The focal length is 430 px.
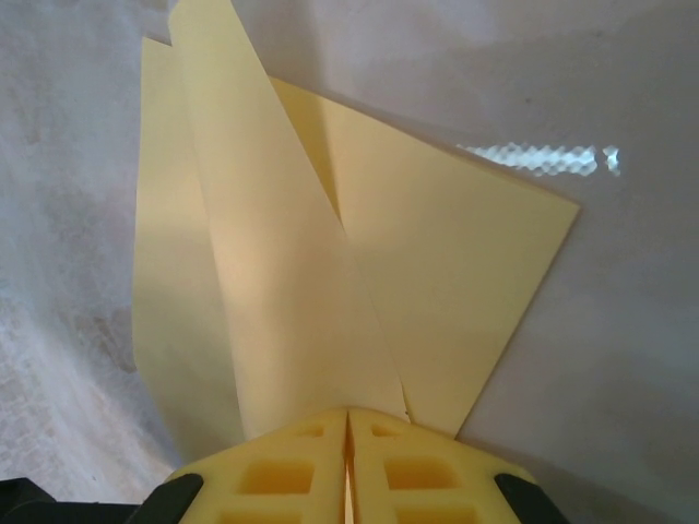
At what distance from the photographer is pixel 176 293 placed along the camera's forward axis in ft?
0.387

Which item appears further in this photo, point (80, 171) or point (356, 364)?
point (80, 171)

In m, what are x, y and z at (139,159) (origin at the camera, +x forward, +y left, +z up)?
(0.110, 0.054, 0.028)

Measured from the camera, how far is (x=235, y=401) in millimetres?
118

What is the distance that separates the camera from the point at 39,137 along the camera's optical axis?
0.460 feet

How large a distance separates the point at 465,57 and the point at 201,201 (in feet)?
0.218

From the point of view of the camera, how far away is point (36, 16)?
11.9 centimetres

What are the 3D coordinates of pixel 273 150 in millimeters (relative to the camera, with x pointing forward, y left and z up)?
(79, 14, 21)

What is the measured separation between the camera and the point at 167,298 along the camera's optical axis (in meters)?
0.121

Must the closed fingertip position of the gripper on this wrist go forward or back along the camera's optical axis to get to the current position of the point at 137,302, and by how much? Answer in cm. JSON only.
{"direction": "forward", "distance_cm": 3.9}

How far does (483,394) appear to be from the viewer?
71mm

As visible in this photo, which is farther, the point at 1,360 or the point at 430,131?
the point at 1,360

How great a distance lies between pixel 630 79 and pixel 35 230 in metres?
0.197

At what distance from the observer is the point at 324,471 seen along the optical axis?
0.065m

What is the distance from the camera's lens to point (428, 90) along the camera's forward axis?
6.2 centimetres

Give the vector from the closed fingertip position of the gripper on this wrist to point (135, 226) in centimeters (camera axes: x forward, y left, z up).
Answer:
(2.6, 6.1, 4.7)

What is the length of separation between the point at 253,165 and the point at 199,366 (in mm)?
68

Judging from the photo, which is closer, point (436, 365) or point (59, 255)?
point (436, 365)

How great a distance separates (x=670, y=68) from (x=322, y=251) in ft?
0.183

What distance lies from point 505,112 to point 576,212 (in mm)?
16

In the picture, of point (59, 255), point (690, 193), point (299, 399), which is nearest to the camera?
point (690, 193)

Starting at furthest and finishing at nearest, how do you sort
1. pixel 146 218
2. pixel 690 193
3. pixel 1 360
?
pixel 1 360 → pixel 146 218 → pixel 690 193

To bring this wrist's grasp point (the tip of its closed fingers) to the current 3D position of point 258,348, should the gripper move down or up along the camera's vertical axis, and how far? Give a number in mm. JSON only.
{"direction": "up", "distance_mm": 17}

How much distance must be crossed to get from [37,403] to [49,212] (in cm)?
15.2

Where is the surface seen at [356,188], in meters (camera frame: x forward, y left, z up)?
(0.073, -0.001, 0.013)

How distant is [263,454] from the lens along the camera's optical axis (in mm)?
70

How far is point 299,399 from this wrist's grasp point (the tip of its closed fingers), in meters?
0.013
